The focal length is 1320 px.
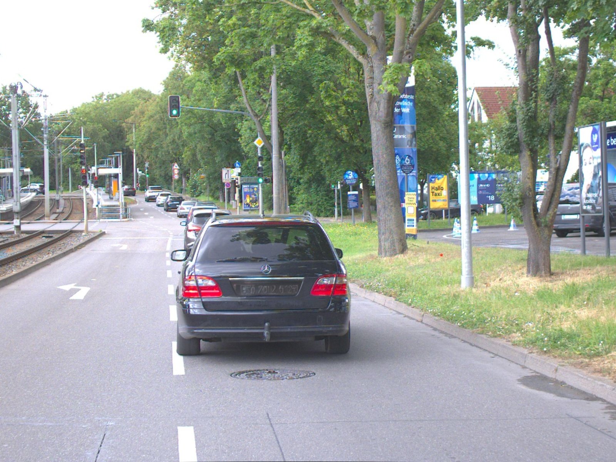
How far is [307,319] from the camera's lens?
12.3 m

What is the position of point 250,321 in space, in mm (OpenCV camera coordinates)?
(-533, 828, 12166)

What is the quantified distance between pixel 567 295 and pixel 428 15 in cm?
1425

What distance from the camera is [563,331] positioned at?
44.1 feet

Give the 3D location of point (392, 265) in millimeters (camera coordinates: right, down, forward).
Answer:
(1793, 732, 27890)

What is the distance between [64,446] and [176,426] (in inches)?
43.3

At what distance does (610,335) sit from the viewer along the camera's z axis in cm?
1243

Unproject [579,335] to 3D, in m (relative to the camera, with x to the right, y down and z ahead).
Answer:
(2.66, 1.01, 12.96)

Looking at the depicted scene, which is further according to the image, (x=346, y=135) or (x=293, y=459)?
(x=346, y=135)

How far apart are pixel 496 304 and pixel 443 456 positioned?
360 inches

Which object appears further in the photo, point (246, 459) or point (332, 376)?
point (332, 376)

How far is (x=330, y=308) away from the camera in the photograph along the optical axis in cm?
1240

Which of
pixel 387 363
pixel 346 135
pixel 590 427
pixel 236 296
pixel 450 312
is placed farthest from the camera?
pixel 346 135

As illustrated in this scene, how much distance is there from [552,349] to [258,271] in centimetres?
290

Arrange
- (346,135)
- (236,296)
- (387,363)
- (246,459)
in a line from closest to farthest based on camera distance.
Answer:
(246,459)
(236,296)
(387,363)
(346,135)

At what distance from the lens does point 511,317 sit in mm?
15431

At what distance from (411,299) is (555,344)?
23.0ft

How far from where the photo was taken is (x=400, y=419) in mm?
9566

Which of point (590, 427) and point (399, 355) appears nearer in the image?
point (590, 427)

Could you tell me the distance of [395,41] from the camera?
29.4 m

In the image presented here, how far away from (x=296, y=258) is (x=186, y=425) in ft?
10.9

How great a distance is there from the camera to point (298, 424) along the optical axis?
31.1ft

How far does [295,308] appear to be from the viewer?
12.4 meters
